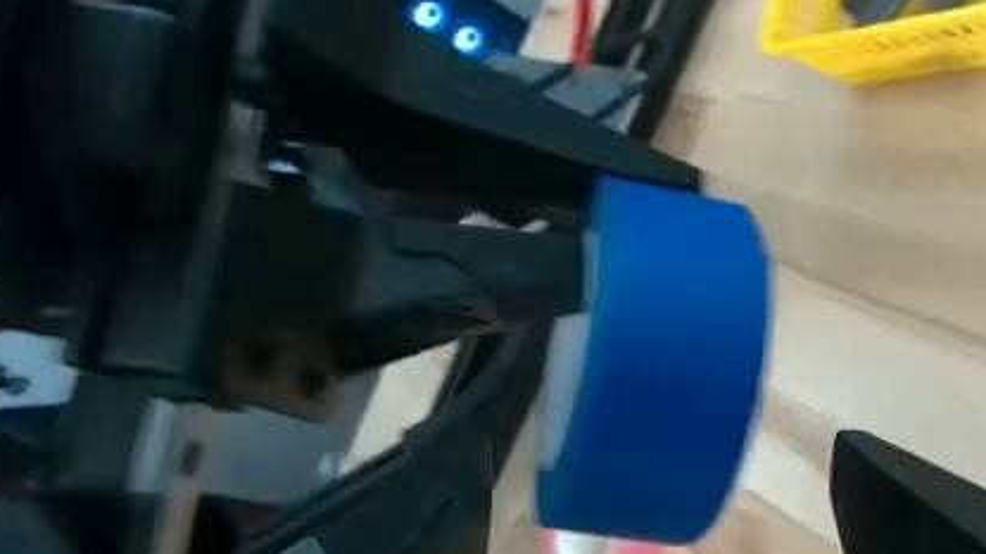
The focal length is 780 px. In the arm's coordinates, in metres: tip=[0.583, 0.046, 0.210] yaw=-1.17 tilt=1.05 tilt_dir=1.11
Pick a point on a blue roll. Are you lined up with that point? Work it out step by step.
Blue roll: at (656, 357)
Spot straight below the gripper: (682, 476)
Gap right in the image ≈ 0.008 m, after correcting for the viewing angle (in raw pixels, the point is left of the landing spot)
Gap up in the image ≈ 0.013 m
Image right, in the arm's axes = (cos(yaw), sin(yaw)) = (cos(-1.17), sin(-1.17)) = (0.390, -0.921)
Image up, in the arm's axes = (-sin(yaw), cos(yaw)) = (0.921, 0.390)
Move = gap right × image right + gap up × image up = 0.008 × (0.390, -0.921) + 0.013 × (0.921, 0.390) = (0.015, -0.002) m
Goal = tip + move = (0.583, 0.046) + (0.015, -0.002) = (0.598, 0.044) m
Distance to move = √(0.015² + (-0.002)²) = 0.015 m
Lined up (within 0.02 m)? 0.015 < 0.02, so yes
